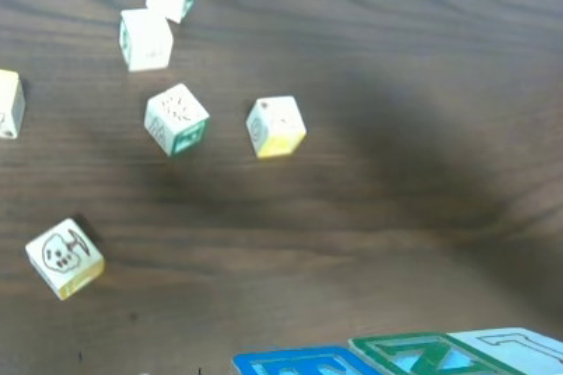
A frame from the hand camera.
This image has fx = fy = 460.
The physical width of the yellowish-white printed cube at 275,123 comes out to 3.9 centimeters.
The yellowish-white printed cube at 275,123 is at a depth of 31.4 centimeters.
